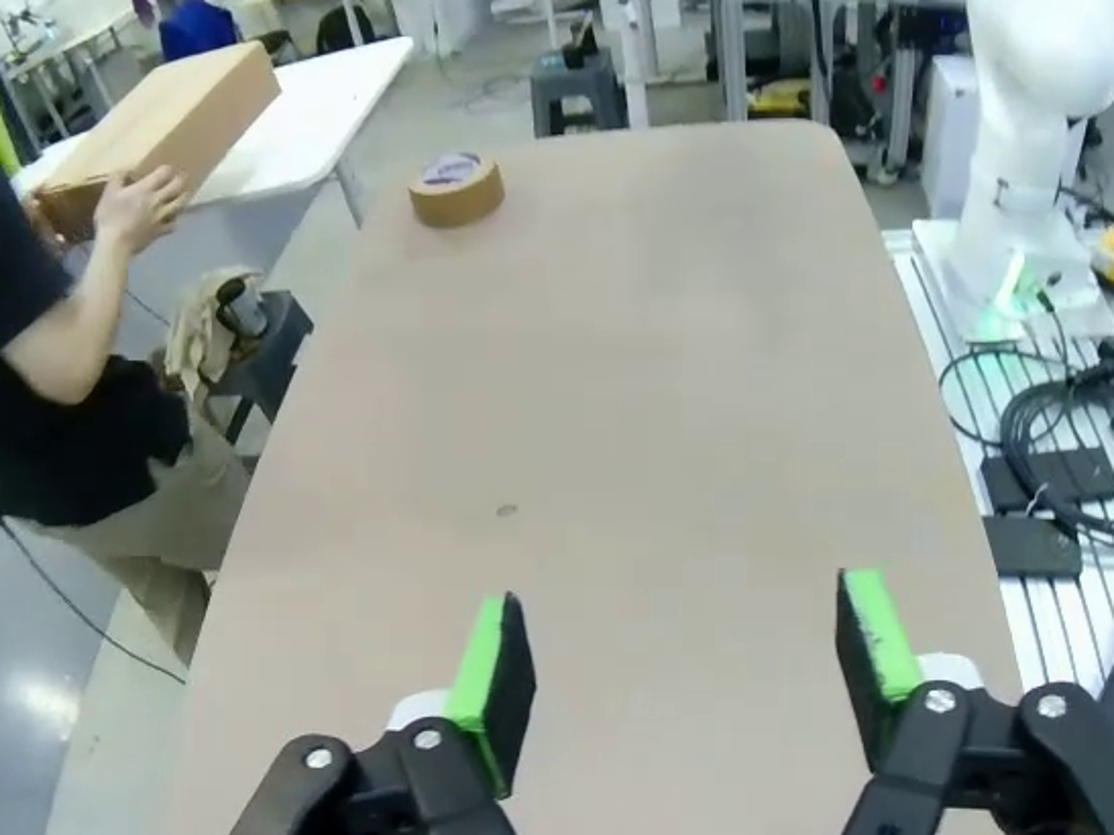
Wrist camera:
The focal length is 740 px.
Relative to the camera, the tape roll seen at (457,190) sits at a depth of 0.793 m.
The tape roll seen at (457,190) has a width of 0.106 m.
